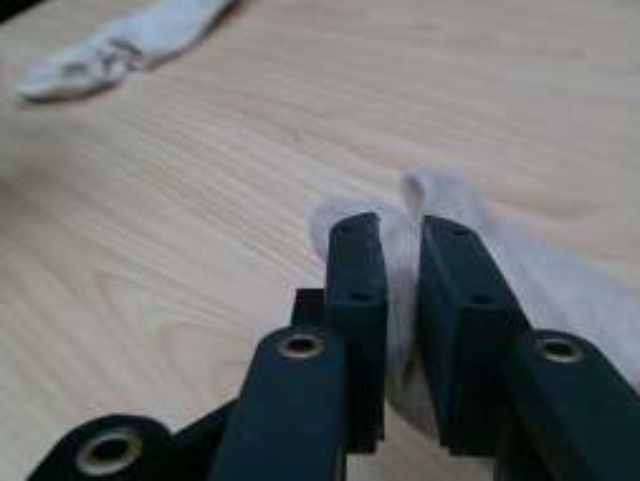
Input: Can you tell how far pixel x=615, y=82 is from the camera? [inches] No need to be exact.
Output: 10 inches.
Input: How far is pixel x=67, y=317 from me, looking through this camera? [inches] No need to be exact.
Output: 9 inches.
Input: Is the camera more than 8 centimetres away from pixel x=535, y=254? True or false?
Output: True.
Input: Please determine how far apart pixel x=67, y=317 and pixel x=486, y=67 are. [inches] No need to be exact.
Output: 9 inches.
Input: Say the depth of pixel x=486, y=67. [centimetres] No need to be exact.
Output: 27 centimetres.
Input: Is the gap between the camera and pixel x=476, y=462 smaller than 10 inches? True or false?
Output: True.
